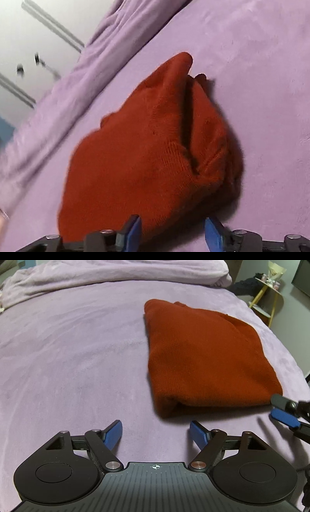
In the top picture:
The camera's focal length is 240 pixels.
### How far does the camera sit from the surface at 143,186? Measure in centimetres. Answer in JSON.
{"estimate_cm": 17}

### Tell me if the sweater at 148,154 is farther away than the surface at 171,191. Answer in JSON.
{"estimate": true}

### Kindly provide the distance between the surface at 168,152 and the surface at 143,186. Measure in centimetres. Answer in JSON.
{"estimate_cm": 3}

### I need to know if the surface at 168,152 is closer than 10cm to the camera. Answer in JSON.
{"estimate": false}

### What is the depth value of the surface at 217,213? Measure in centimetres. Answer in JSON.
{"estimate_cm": 16}

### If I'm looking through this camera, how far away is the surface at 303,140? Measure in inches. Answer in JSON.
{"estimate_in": 5}

